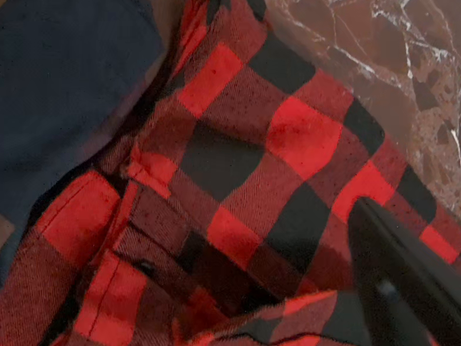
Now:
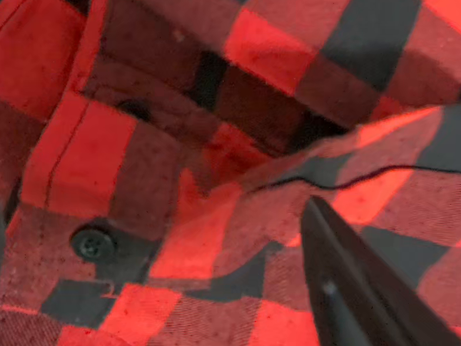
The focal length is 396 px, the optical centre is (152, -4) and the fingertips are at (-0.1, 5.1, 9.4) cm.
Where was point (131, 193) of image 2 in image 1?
[143, 332]
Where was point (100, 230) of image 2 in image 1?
out of view
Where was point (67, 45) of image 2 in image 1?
[104, 215]
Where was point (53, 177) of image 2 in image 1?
[97, 315]
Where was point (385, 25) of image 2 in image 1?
[306, 225]
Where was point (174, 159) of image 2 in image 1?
[169, 309]
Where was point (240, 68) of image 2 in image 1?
[214, 247]
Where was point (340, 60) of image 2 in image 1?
[276, 248]
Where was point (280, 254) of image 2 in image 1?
out of view
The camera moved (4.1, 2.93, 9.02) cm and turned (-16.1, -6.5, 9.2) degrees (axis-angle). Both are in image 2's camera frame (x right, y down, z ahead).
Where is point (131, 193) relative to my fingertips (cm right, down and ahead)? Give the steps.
In image 1: (143, 332)
Lens distortion: small
Corrected for the turn = (143, 332) rotated by (16.1, 6.5, -9.2) degrees = (223, 171)
Disparity in x = 223 − 131 = 92 px
Pixels from centre = 223 − 152 = 71 px
Depth = (focal length × move right − pixels from centre × move ahead) / disparity = (396 × 4.1 − 71 × 9.02) / 92 = (1623.6 − 640.42) / 92 = 983.18 / 92 = 10.7 cm
Right of the camera ≈ -0.6 cm
Down from the camera ≈ 5.0 cm
From the fingertips = (right, down, depth) − fingertips = (-0.6, 5.0, 10.7) − (-0.1, 5.1, 9.4) = (-0.5, -0.1, 1.3) cm
Between the fingers? maybe
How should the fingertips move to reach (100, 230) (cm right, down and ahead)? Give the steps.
In image 1: out of view, so can't triangulate
Estimated depth ≈ 11.2 cm
Right of the camera ≈ -1.5 cm
Down from the camera ≈ 6.2 cm
From the fingertips = (right, down, depth) − fingertips = (-1.5, 6.2, 11.2) − (-0.1, 5.1, 9.4) = (-1.4, 1.1, 1.8) cm
Between the fingers? no
